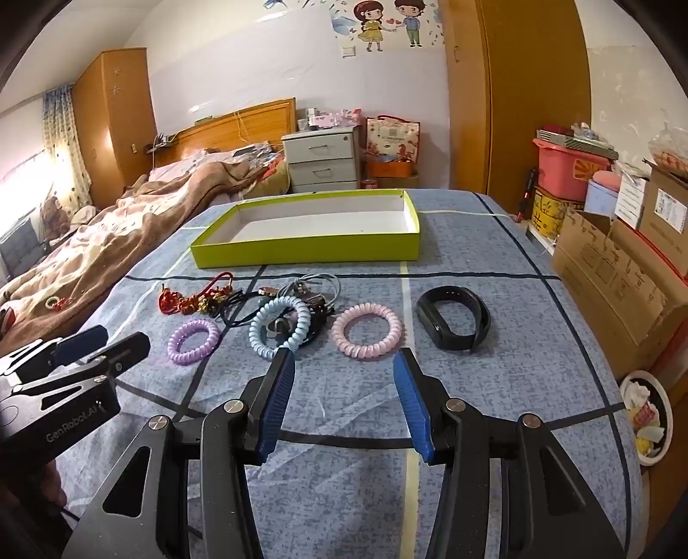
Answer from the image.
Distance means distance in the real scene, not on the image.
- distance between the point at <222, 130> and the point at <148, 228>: 57.5 in
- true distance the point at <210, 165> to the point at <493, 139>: 48.0 in
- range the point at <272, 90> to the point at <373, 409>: 82.0 in
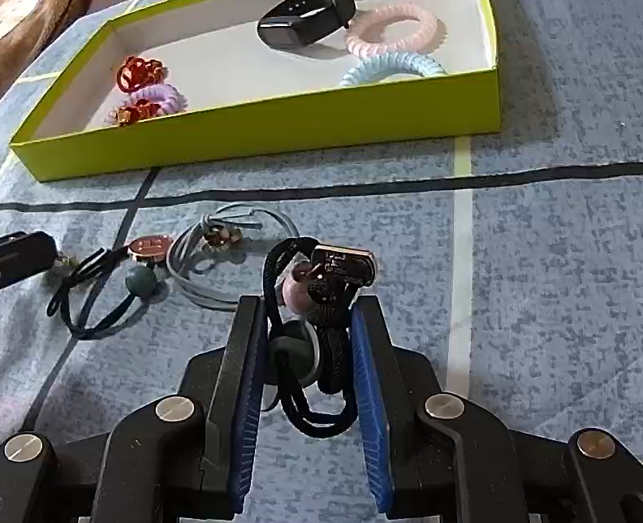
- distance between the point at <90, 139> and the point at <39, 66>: 10.4 in
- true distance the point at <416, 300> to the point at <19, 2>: 51.8 in
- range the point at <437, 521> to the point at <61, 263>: 7.9 in
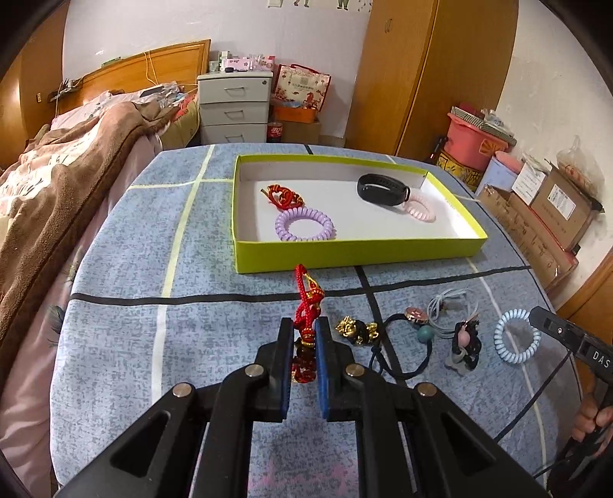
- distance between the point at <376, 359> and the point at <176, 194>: 10.2 in
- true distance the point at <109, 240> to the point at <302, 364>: 8.4 in
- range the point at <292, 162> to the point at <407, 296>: 7.8 in
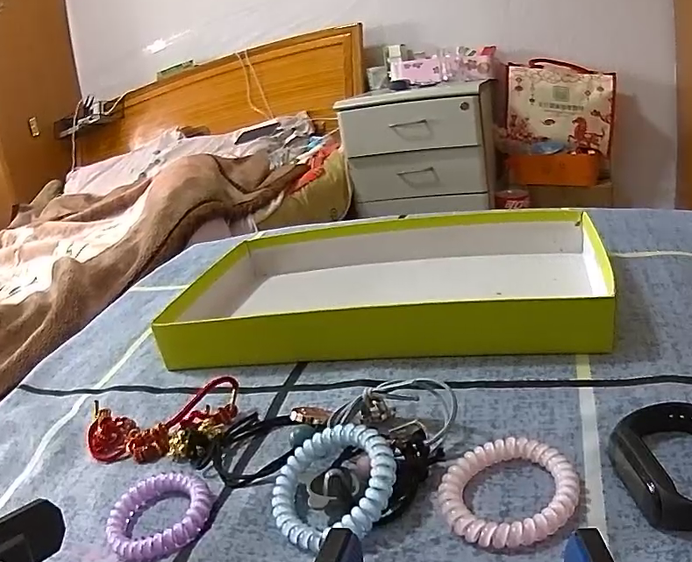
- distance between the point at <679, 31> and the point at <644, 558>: 69.2 in
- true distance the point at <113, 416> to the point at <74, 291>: 21.0 in
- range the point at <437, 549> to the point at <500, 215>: 10.9 in
